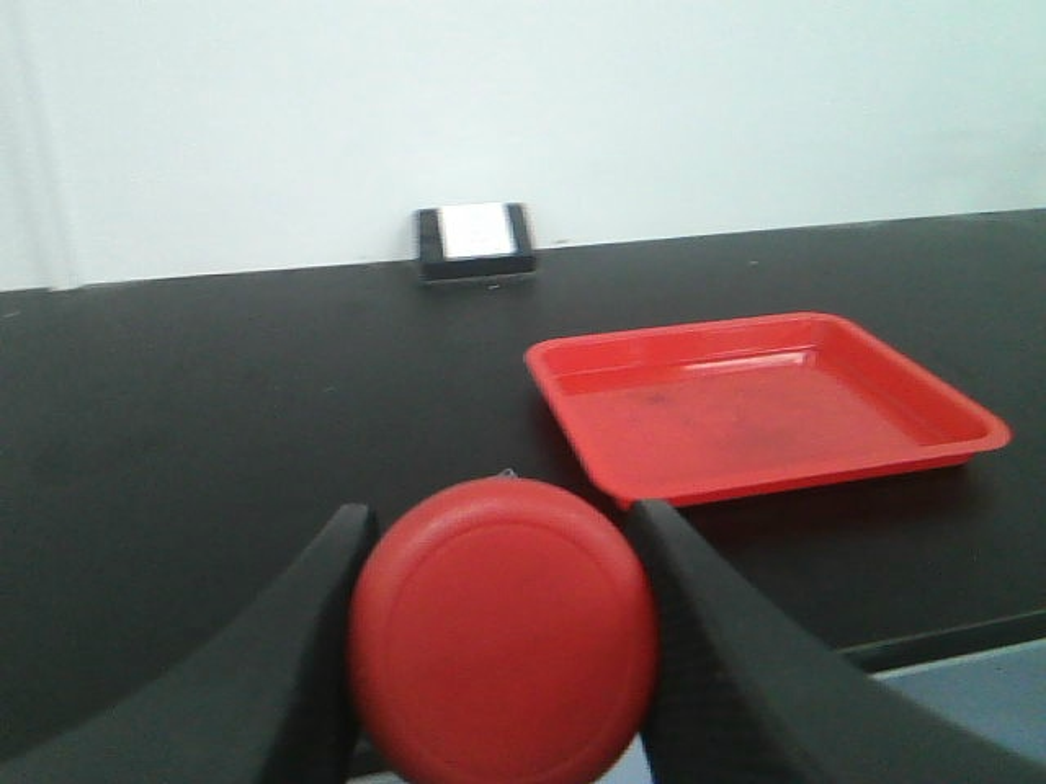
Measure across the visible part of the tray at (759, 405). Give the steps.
Real size ≈ 32.8 cm
Opposite edges: (562, 428), (947, 385)
Apparent size = √((947 - 562)² + (428 - 385)²) = 387 px
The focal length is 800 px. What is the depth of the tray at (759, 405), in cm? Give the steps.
Depth = focal length × real size / apparent size = 800 × 32.8 / 387 = 67.8 cm
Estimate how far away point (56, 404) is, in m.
0.741
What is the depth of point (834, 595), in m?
0.505
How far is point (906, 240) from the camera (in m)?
1.123
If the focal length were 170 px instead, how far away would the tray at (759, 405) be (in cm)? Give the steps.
Depth = focal length × real size / apparent size = 170 × 32.8 / 387 = 14.4 cm
